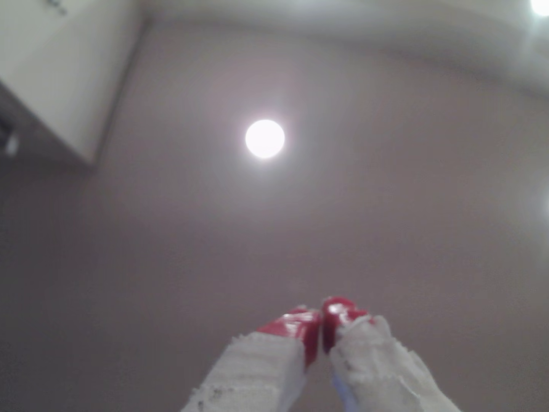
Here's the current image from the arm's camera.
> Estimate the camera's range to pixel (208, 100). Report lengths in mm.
about 942 millimetres
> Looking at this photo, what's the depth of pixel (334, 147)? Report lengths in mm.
about 917 millimetres
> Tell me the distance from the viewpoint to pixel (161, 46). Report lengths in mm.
about 972 millimetres
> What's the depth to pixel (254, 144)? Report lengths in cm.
about 91.4 centimetres
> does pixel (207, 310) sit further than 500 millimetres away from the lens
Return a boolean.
true
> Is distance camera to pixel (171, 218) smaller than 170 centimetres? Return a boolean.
true
